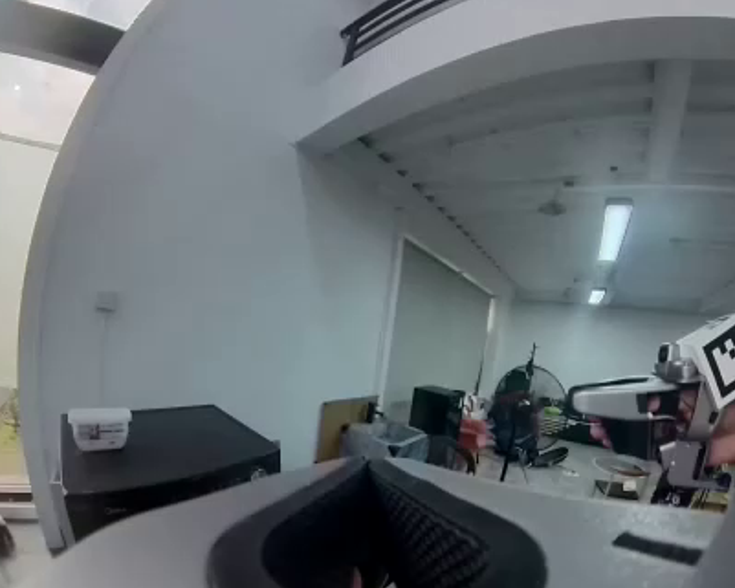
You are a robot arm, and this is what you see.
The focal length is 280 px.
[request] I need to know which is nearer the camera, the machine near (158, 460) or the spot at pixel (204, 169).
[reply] The machine near (158, 460)
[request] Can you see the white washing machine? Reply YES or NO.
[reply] NO
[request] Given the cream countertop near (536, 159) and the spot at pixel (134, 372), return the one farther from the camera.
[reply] Not in view
